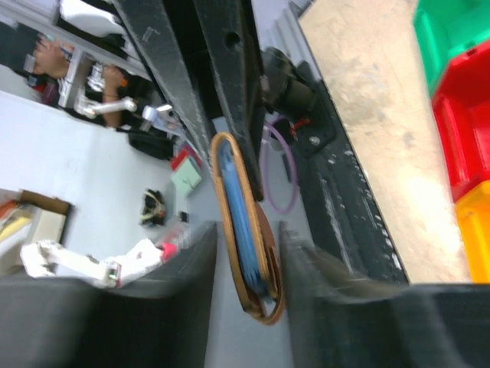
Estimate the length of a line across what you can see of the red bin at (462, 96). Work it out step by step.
Real span ~ 12.6 cm
Edge pixels: (460, 54), (460, 197)
Span in pixels = 197 - 54 = 143 px
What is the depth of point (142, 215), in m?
2.634
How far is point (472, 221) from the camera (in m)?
0.258
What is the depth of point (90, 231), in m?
2.386
